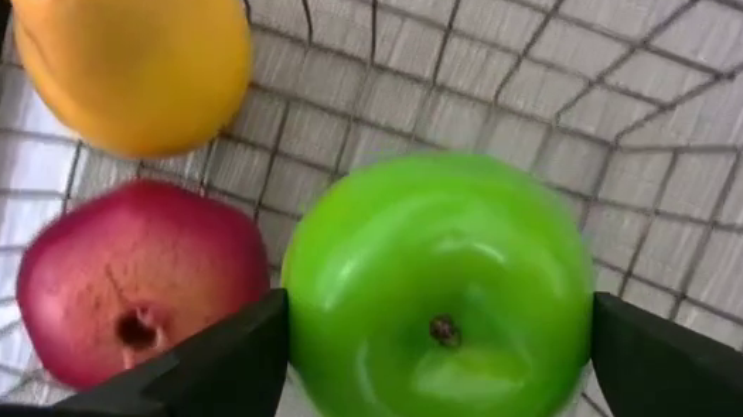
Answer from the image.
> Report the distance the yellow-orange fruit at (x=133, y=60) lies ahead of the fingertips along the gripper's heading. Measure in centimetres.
4.5 cm
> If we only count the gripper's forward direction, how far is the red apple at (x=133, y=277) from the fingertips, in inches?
0.9 in
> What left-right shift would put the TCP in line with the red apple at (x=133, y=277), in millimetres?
87 mm to the left
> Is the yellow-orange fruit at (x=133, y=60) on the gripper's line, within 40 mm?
No
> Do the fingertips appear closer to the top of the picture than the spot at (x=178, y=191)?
No
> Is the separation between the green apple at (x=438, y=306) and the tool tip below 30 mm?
Yes
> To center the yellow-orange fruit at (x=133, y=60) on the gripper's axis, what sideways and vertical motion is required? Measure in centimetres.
8.8 cm to the left, 5.7 cm up
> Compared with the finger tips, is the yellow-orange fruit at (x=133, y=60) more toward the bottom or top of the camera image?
Top
